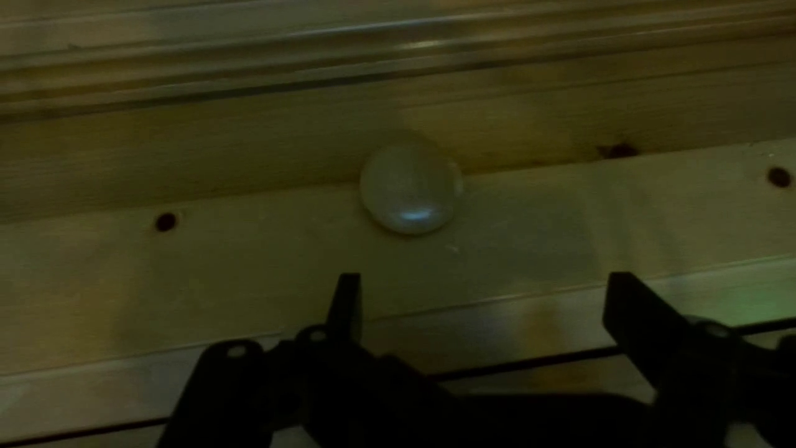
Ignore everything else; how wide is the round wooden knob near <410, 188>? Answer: My estimate is 1.8 in.
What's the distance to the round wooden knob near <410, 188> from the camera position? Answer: The camera is 7.5 in from the round wooden knob near <410, 188>.
